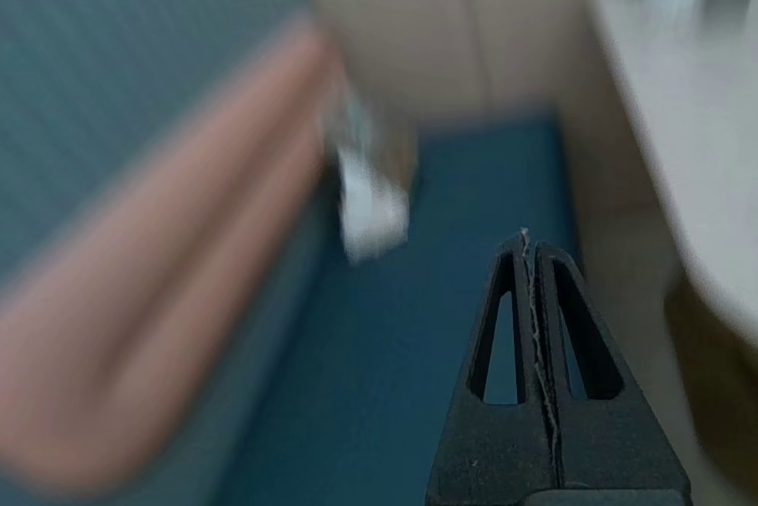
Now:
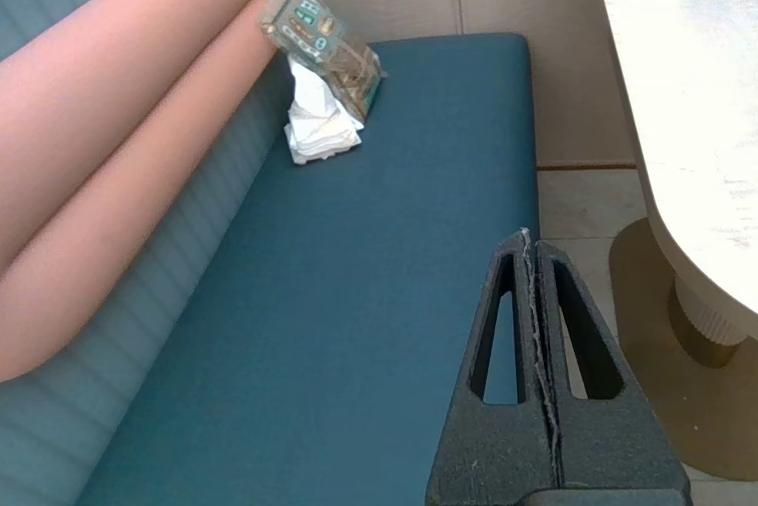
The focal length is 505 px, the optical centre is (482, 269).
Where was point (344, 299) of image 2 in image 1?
[405, 386]
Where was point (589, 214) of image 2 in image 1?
[639, 275]
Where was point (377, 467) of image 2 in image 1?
out of view
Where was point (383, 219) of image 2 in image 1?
[435, 304]
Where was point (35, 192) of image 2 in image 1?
[131, 316]
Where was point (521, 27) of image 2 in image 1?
[547, 109]
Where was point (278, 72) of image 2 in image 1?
[330, 181]
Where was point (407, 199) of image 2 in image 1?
[456, 282]
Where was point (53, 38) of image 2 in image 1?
[145, 184]
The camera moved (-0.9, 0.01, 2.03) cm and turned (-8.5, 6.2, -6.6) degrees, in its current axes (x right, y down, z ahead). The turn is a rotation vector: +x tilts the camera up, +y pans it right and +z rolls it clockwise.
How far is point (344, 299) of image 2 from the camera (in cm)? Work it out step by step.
Same point in image 1: (405, 386)
Lens distortion: small
Without the rotation = (405, 386) rotated by (8.5, -6.2, 6.6) degrees = (341, 298)
Parallax in x = 341 − 344 = -3 px, too small to triangulate
Estimated depth ≈ 76.0 cm
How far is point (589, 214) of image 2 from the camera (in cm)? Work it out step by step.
Same point in image 1: (639, 275)
Lens distortion: small
Without the rotation = (639, 275) rotated by (8.5, -6.2, 6.6) degrees = (584, 215)
Parallax in x = 584 − 589 = -5 px, too small to triangulate
Estimated depth ≈ 156.0 cm
